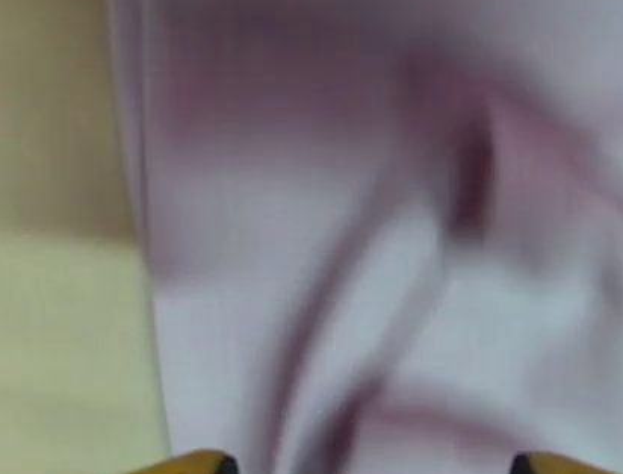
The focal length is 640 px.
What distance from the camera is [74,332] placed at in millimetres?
128

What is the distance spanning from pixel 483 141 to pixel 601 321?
0.056 m

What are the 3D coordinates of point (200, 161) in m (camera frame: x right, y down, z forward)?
(-0.020, -0.013, 0.115)

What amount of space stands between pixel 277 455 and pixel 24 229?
0.077m

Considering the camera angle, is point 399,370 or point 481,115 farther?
point 399,370

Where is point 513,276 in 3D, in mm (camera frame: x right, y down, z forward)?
(42, 9, 130)

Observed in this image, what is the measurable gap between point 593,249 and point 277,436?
8.3cm

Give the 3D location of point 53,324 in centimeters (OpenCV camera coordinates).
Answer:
(-5.6, 2.0, 12.7)

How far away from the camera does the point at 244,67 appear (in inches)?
4.26

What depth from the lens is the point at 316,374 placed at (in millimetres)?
136

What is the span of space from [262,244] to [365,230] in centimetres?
2.0

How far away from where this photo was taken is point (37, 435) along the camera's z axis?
14.0cm

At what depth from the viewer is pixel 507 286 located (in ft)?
0.429

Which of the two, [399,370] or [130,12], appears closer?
[130,12]

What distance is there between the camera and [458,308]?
132mm

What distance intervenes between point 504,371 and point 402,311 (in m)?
0.031

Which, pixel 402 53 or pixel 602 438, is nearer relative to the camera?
pixel 402 53

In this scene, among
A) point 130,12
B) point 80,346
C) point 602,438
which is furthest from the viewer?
point 602,438

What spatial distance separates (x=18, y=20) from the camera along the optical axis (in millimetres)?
101

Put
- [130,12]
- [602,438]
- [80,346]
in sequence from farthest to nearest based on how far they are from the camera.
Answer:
[602,438]
[80,346]
[130,12]

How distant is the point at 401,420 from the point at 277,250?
0.053 metres

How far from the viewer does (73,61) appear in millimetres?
105

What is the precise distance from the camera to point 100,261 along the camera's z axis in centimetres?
12.2
